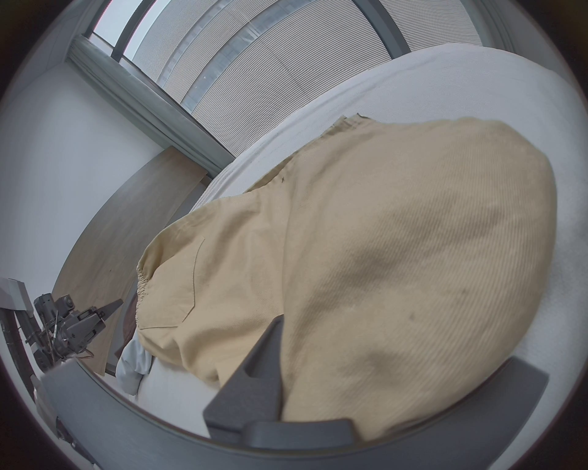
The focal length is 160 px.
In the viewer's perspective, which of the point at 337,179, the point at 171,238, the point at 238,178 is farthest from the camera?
the point at 238,178

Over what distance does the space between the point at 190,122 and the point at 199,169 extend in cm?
37.2

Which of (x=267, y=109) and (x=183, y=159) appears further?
(x=183, y=159)

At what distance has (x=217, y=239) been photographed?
0.215 m

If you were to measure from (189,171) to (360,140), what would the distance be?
4.250ft

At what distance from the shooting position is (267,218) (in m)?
0.207

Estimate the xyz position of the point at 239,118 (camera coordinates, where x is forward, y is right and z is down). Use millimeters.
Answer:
(919, -379, -813)

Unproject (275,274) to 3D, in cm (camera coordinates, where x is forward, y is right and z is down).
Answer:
(14.9, -1.8, 3.7)

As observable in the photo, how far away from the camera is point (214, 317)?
140 mm

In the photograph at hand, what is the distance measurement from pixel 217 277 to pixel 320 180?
16.2 cm

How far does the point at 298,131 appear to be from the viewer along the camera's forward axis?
334 mm

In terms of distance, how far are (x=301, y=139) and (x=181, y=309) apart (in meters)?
0.341

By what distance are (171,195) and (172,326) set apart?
1.050 meters

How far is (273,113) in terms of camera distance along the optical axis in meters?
0.884

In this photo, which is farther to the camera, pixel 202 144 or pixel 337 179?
pixel 202 144

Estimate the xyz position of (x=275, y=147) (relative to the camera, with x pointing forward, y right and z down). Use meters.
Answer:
(0.377, -0.047, -0.227)

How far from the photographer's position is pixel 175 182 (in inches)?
36.59

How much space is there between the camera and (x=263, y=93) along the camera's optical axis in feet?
2.600

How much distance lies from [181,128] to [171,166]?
28.0 cm

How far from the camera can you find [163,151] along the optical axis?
894 millimetres

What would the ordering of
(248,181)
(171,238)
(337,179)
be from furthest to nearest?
(248,181), (171,238), (337,179)

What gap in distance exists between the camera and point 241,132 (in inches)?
39.07

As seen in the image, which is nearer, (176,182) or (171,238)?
(171,238)
